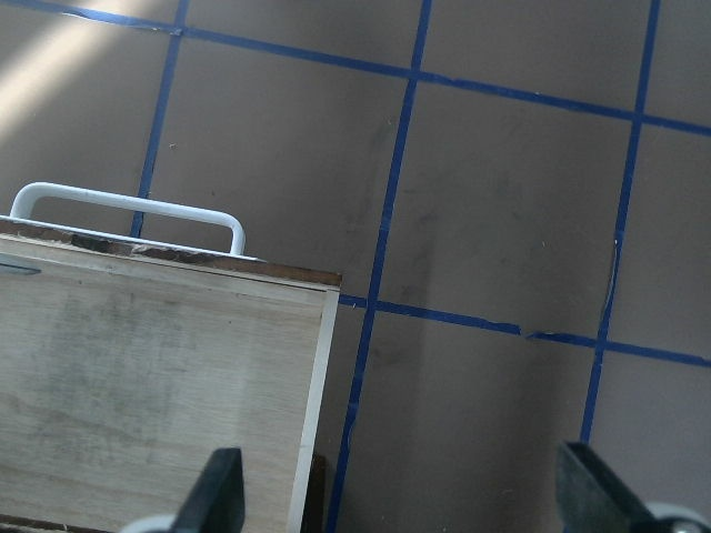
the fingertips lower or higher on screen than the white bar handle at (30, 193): lower
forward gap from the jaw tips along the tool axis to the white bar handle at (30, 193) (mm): 212
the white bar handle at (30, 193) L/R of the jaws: left
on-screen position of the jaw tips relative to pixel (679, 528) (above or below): above
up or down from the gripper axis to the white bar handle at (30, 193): up
